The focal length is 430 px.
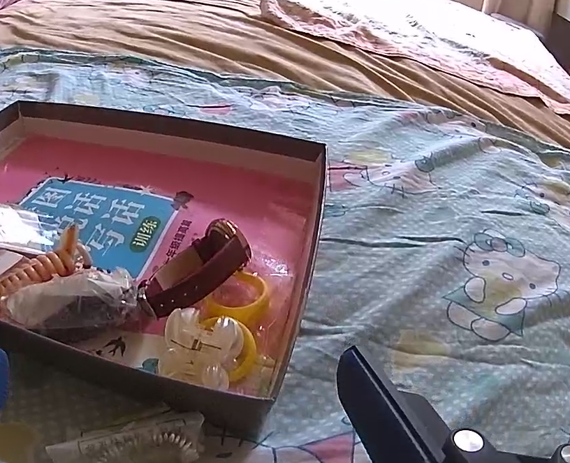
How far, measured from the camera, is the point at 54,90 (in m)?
0.448

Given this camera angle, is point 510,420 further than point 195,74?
No

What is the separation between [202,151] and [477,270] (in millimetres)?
245

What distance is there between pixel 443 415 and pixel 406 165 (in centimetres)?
24.0

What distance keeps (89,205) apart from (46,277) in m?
0.084

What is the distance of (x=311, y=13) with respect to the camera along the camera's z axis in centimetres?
78.0

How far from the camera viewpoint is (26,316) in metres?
0.190

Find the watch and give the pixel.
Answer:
(202, 260)

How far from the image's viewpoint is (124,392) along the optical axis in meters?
0.190

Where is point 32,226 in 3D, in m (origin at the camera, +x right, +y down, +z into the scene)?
(-0.166, -0.004, 0.249)

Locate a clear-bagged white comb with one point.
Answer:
(132,449)

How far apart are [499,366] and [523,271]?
0.320ft

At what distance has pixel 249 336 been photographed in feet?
0.721

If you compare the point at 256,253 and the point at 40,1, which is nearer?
the point at 256,253

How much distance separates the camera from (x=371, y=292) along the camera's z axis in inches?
10.77

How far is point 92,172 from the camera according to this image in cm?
33.2

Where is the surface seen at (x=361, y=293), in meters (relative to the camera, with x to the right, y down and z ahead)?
(0.050, 0.039, 0.273)

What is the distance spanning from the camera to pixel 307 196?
1.126ft

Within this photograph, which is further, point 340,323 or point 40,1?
point 40,1
